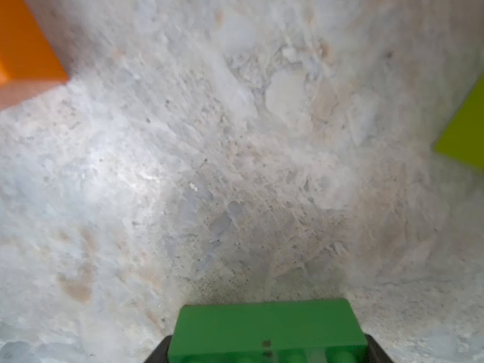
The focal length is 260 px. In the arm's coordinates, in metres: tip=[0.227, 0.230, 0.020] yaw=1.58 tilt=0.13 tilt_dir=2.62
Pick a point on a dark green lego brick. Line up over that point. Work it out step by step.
Dark green lego brick: pixel (272, 357)
Going straight down, the gripper lands at: (265, 345)
Error right in the image ≈ 0.001 m
Error up in the image ≈ 0.011 m (as if seen from straight overhead; perspective puts the point's pixel below the landing spot)
Image right, in the arm's axes = (cos(yaw), sin(yaw)) = (cos(1.58), sin(1.58)) = (-0.009, 1.000)
Image up, in the arm's axes = (-sin(yaw), cos(yaw)) = (-1.000, -0.009)
Move = error right · image right + error up · image up = 0.001 · (-0.009, 1.000) + 0.011 · (-1.000, -0.009) = (-0.011, 0.001) m
New position = tip + move = (0.227, 0.230) + (-0.011, 0.001) = (0.216, 0.231) m
Length of the move = √((-0.011)² + 0.001²) = 0.011 m
Lined up already (within 0.02 m)? 0.011 < 0.02, so yes
